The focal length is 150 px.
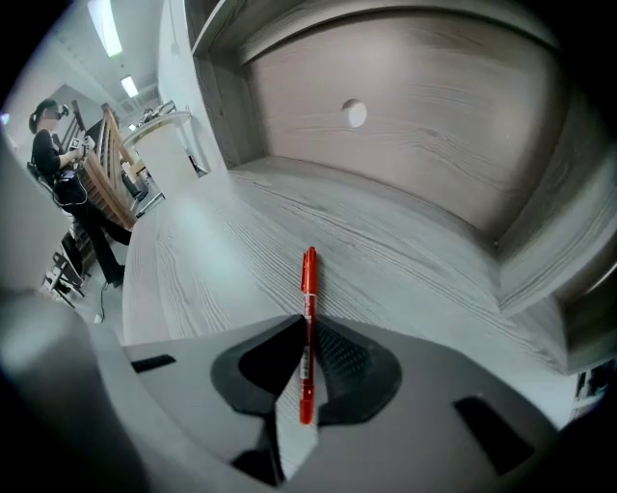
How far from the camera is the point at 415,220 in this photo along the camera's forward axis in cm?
18.4

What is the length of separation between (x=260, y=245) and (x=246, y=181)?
8.91 inches

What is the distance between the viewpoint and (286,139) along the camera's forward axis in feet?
1.090

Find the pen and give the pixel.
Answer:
(307, 289)

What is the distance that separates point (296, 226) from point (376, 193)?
0.500 ft

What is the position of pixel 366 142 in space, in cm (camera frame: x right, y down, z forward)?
(9.6, -17.9, 21.0)

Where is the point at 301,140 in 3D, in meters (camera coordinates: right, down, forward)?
(-0.021, -0.257, 0.303)

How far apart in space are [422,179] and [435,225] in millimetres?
73

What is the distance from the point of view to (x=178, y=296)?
14.6 cm

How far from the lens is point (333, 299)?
131mm

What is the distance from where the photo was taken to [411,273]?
0.137m

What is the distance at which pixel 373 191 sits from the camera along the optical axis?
237mm

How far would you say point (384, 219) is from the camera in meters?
0.191

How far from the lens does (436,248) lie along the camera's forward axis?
0.151 meters

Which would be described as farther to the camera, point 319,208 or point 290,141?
point 290,141

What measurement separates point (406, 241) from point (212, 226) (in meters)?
0.294

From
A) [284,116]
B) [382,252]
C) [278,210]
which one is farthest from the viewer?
[284,116]

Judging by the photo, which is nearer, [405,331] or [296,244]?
[405,331]
